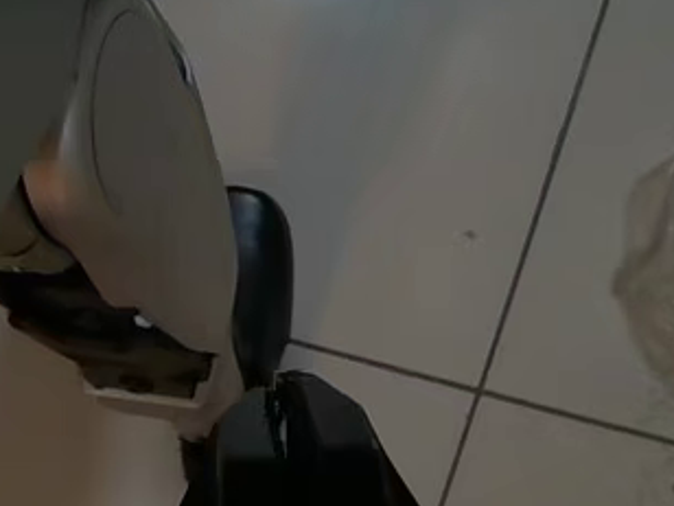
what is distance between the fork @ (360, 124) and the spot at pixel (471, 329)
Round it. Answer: This photo doesn't show any fork.
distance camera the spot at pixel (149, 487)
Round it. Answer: about 58cm
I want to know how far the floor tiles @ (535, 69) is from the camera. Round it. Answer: about 56cm
